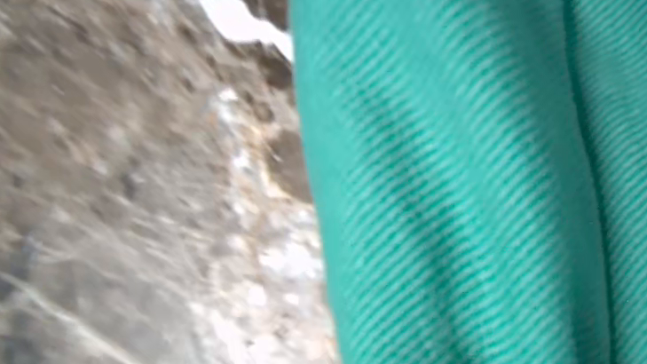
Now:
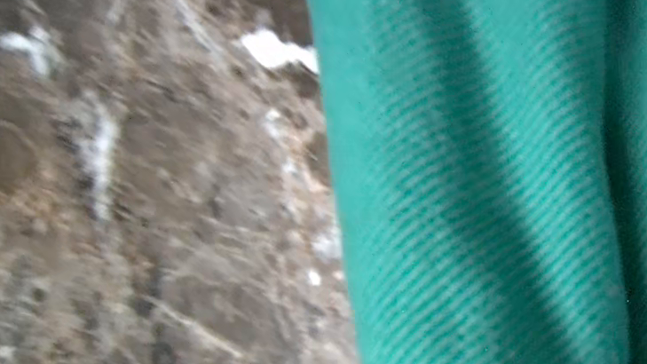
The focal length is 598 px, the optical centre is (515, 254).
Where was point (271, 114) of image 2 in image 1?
[225, 94]
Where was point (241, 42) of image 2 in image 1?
[197, 0]
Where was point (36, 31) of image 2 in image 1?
out of view
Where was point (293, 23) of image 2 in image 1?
out of view
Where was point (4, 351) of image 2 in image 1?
out of view
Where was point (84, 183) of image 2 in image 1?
out of view
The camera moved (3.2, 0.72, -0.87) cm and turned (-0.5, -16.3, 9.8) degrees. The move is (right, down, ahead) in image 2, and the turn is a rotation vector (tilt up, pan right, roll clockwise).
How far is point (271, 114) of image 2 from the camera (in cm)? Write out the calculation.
Same point in image 1: (225, 94)
Lens distortion: small, but non-square pixels can throw off triangulation
Estimated depth ≈ 14.4 cm
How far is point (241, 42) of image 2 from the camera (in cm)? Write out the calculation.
Same point in image 1: (197, 0)
Lens distortion: small, but non-square pixels can throw off triangulation
Estimated depth ≈ 14.9 cm
